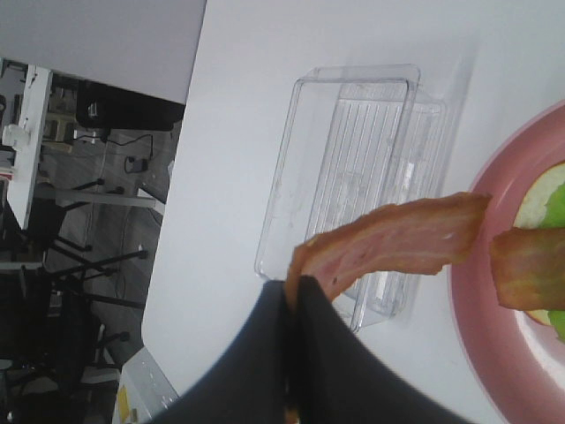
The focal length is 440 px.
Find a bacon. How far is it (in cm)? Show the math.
Location: (526, 256)
Edges: (527, 229), (527, 309)
Apparent span = 309 - 229 = 80 px
Actual span: about 4.4 cm
Distance = focal length * actual span / apparent span = 440 * 4.4 / 80 = 24.2 cm
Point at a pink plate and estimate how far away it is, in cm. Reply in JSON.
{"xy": [516, 355], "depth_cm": 26.6}
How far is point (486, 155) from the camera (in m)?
0.309
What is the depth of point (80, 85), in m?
1.384
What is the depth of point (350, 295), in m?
0.362
